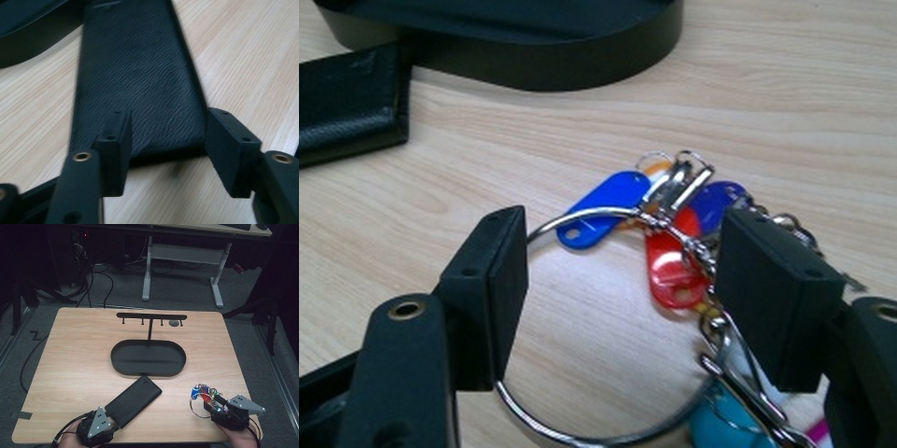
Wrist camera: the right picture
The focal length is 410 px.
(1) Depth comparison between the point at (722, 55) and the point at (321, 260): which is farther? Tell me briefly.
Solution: It would be the point at (722, 55).
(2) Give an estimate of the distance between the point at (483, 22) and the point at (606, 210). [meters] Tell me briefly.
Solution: That's roughly 0.218 meters.
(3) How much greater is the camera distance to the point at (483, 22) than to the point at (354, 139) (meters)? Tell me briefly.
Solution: Looks like 0.093 meters.
